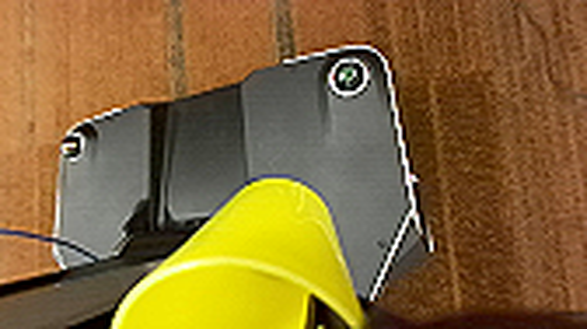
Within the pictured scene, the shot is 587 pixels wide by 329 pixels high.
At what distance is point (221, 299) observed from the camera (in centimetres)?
12.0

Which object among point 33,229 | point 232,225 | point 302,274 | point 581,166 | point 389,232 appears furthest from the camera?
point 33,229

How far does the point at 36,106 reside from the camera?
1.055 meters

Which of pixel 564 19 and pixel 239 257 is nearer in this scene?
pixel 239 257

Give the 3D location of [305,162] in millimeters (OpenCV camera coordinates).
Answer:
(18, -3, 446)

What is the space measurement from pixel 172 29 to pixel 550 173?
0.953m

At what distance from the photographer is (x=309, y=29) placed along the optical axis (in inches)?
29.52

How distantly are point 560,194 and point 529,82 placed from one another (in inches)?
8.60

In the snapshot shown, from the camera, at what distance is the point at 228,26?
82.4 centimetres

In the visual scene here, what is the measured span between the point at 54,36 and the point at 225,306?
4.234 feet

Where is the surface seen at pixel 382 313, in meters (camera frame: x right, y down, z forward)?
(0.022, 0.037, 0.078)

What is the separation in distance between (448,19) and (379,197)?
473 millimetres

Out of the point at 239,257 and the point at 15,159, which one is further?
the point at 15,159

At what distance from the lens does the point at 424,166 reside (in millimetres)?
657

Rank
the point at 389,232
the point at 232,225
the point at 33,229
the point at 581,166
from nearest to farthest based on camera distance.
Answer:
the point at 232,225 < the point at 389,232 < the point at 581,166 < the point at 33,229

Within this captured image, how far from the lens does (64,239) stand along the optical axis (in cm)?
59.1

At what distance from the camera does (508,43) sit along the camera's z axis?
61.9cm

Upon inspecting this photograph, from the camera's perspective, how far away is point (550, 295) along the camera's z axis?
0.582m

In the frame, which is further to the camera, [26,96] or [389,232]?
[26,96]

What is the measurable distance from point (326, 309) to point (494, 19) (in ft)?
2.440

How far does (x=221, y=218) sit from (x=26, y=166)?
125.9cm

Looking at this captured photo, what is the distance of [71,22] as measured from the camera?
1019 millimetres

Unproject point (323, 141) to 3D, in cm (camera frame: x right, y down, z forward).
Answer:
(4.2, -3.2, 44.1)
